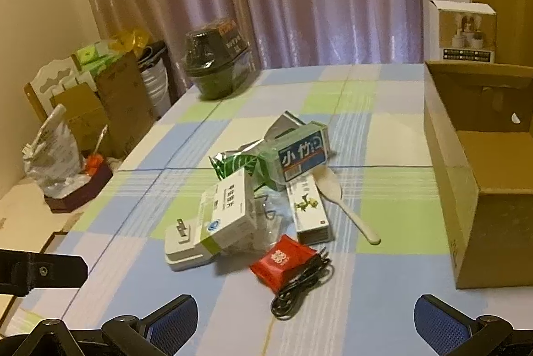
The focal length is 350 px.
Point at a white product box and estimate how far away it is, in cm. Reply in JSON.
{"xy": [307, 209], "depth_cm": 41.3}
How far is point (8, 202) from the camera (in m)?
1.175
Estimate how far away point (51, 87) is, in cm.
116.0
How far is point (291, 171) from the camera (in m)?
0.445
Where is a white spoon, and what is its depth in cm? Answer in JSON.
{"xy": [327, 184], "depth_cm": 47.6}
